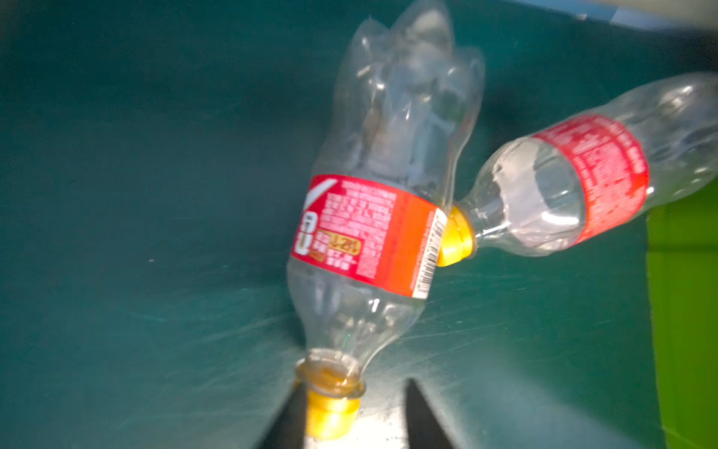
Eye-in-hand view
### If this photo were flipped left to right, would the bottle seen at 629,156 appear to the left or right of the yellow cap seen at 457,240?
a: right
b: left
b: left

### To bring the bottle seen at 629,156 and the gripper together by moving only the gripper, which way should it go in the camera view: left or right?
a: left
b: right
b: right

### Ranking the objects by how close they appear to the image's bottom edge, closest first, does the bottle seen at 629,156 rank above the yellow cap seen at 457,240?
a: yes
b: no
b: no

